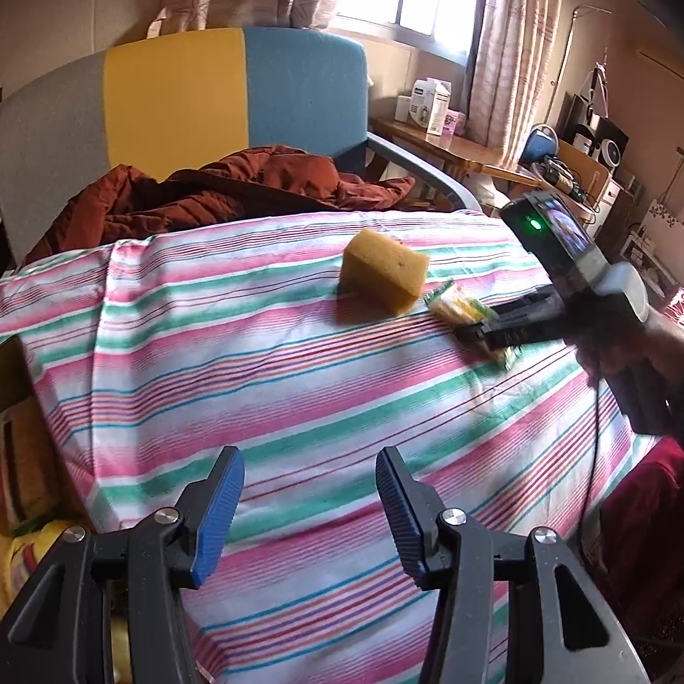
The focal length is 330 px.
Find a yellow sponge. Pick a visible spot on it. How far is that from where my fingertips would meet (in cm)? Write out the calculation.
Where the fingertips would meet: pixel (308, 451), depth ~ 13.1 cm
Yellow sponge: pixel (379, 268), depth ~ 27.5 cm
Ahead = object depth - fingertip depth = 27.5 - 13.1 = 14.4 cm
Right of the fingertips ~ 6.2 cm
Down from the fingertips ~ -12.2 cm
Distance = sqrt(ahead**2 + right**2 + down**2) = sqrt(14.4**2 + 6.2**2 + (-12.2)**2) = 19.9 cm
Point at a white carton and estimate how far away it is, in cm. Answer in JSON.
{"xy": [429, 98], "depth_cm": 83.7}
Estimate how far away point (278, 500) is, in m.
0.184
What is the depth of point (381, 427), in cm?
22.6
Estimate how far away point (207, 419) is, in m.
0.212
